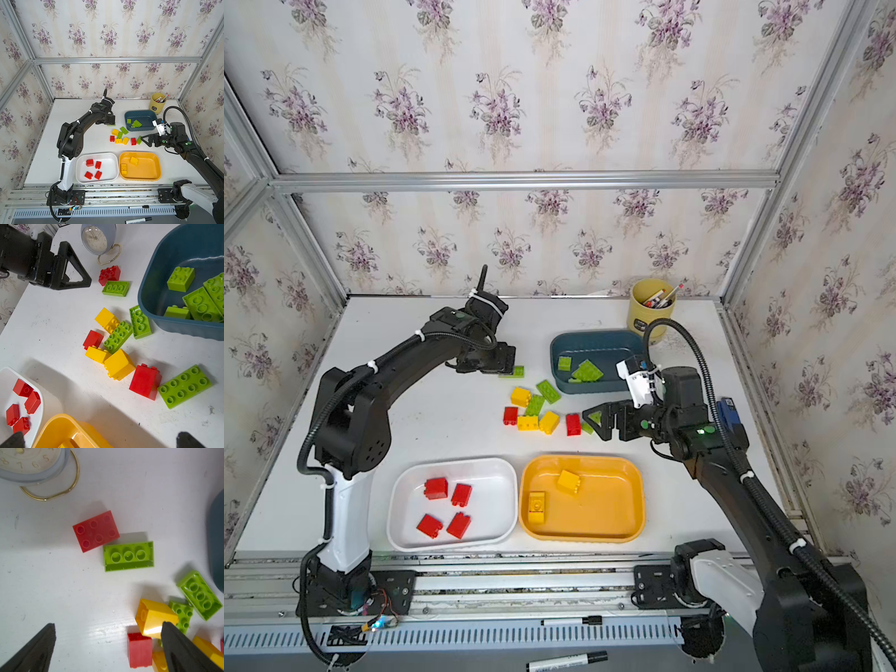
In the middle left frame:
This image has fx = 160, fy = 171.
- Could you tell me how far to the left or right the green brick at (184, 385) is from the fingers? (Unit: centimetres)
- Right: 12.0 cm.
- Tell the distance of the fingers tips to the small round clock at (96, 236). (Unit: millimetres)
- 428 mm.
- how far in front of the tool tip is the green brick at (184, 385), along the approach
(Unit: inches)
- 4.3 in.
